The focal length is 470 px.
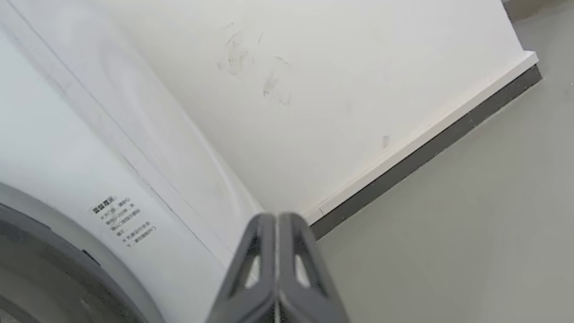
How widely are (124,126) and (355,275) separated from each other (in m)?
0.65

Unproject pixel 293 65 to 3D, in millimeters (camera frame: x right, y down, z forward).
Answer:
(9, -194, 971)

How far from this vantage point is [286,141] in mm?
1019

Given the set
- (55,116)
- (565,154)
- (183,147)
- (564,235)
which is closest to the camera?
(55,116)

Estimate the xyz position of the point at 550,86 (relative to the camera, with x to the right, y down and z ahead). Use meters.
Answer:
(0.565, -0.160, 1.046)

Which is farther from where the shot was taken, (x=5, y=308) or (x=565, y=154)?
(x=565, y=154)

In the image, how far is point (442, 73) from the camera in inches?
40.97

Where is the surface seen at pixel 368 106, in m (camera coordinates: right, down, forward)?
(0.170, -0.116, 1.030)

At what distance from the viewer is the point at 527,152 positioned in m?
0.93

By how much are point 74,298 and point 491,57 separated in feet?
3.24

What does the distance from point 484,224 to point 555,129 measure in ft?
0.85

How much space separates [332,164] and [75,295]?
2.512 ft

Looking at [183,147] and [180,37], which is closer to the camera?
[183,147]

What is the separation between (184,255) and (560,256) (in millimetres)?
587

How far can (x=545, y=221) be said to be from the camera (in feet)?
2.54

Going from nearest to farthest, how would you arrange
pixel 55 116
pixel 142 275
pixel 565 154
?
pixel 55 116
pixel 142 275
pixel 565 154

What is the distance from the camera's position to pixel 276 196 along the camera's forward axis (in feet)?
3.46

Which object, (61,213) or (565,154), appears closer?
(61,213)

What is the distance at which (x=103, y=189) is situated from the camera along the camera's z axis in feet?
1.20

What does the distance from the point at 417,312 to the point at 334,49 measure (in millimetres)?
532

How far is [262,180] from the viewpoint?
3.410 feet

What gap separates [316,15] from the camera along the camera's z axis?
3.120ft

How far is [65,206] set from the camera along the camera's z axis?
363 mm
